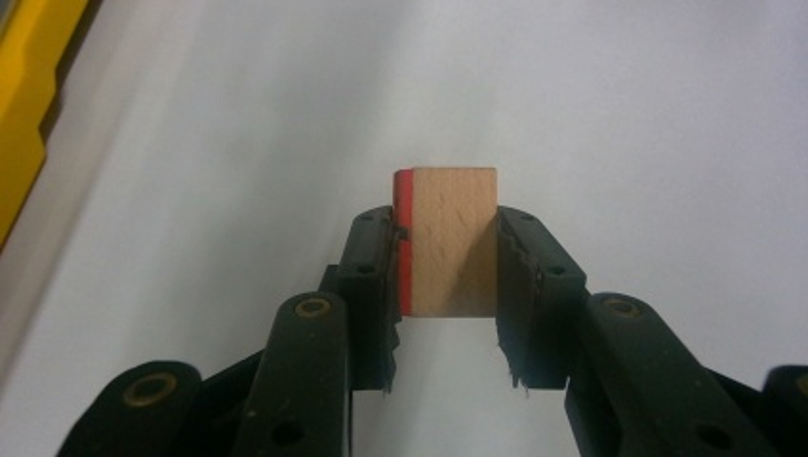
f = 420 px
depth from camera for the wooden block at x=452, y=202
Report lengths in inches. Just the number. 3.4
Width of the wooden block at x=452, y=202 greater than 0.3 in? yes
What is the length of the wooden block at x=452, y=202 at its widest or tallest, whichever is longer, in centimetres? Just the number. 3.0
